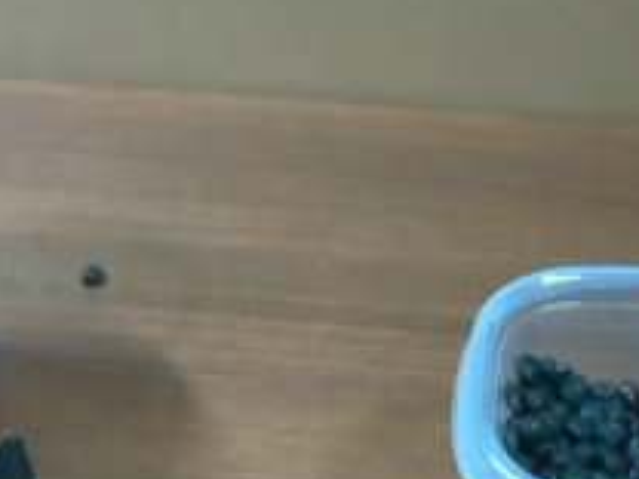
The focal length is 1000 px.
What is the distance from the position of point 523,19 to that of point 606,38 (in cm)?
5.3

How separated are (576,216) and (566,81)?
0.134 m

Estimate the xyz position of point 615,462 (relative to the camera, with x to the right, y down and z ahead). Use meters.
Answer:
(0.091, 0.068, 0.301)

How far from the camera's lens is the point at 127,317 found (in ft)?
1.475

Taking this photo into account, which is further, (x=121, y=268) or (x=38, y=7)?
(x=38, y=7)

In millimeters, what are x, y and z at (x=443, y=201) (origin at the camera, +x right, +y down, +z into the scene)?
(67, -20, 526)

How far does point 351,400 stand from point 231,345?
0.062m

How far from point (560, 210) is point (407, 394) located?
16.7 centimetres

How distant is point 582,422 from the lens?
316 mm

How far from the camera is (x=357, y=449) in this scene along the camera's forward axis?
373mm

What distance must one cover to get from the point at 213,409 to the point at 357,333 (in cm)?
7.0

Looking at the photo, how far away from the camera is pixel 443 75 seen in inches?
24.58

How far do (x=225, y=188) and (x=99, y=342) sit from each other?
0.136m

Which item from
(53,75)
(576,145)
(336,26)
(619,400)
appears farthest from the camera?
(53,75)

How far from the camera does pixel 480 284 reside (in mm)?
460

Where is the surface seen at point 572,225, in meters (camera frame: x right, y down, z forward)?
(0.130, -0.006, 0.500)

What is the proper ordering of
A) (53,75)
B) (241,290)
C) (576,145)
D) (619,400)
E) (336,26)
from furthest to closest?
(53,75) > (336,26) > (576,145) > (241,290) > (619,400)

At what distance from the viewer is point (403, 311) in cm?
44.4

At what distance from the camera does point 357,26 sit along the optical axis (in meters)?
0.619

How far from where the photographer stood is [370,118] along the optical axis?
616mm

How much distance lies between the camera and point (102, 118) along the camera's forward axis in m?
0.623

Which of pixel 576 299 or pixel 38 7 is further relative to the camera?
pixel 38 7
